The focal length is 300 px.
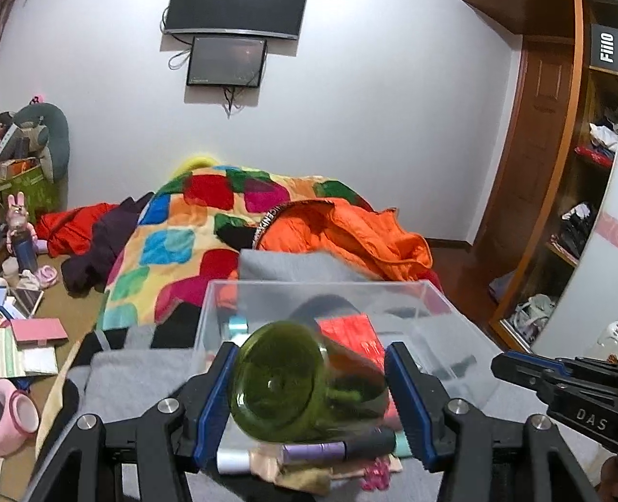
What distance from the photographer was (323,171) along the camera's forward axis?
1815mm

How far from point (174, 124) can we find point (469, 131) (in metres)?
2.010

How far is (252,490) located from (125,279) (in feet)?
1.718

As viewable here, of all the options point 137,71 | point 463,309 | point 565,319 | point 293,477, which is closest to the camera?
point 293,477

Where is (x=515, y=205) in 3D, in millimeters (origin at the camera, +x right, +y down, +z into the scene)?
(1545, -376, 1825)

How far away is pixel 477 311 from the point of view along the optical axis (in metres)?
1.565

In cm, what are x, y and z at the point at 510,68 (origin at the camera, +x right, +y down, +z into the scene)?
(161.1, -152.8, 164.3)

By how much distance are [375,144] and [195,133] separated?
1106 millimetres

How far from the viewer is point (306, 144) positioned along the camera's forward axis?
1701 millimetres

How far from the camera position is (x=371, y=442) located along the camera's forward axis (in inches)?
6.87

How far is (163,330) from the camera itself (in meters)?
0.316

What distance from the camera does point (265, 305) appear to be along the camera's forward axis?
1.025 feet

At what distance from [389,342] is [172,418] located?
0.315 meters

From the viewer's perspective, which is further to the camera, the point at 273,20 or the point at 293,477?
the point at 273,20

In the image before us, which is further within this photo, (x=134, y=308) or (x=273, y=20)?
(x=273, y=20)

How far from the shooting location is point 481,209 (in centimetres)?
220.6

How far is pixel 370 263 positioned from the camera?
55.3cm
